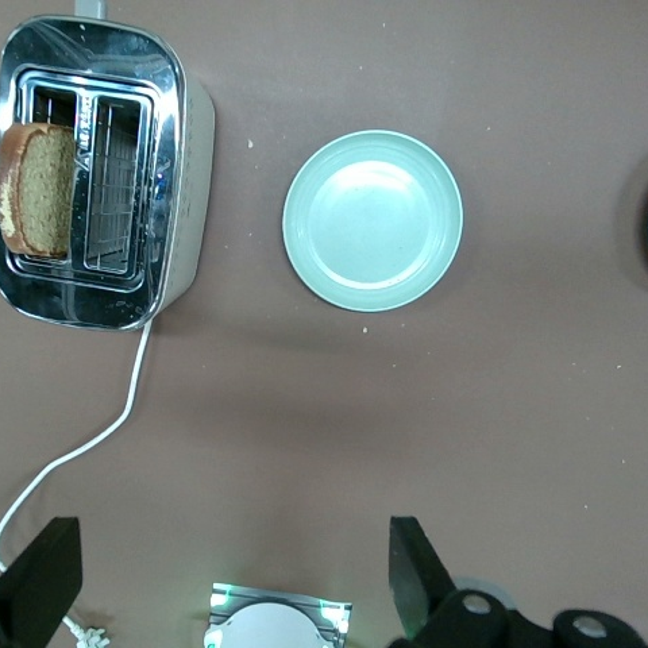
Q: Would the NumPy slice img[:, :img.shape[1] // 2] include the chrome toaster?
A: yes
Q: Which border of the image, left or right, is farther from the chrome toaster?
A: right
